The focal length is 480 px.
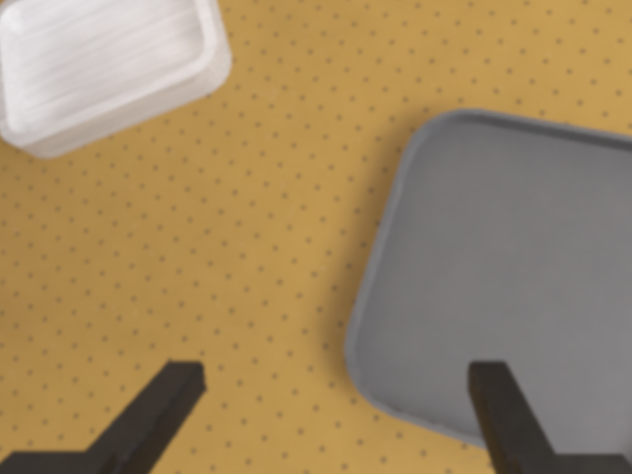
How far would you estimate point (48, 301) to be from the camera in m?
0.314

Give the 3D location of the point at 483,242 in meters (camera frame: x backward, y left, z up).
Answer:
(-0.242, -0.088, -0.003)

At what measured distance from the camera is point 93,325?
30.0cm

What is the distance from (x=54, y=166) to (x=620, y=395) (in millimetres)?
361

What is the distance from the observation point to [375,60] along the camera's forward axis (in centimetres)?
29.4

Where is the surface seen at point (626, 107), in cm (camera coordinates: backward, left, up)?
(-24.1, -16.6, 6.9)

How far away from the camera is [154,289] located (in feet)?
0.967

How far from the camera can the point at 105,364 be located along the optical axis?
0.953ft

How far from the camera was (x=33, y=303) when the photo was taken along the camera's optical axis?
1.039 ft

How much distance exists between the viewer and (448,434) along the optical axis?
212 mm

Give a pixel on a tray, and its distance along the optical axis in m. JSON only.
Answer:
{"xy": [551, 285], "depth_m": 0.226}

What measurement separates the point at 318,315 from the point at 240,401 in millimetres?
62

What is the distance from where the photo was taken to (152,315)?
0.952ft
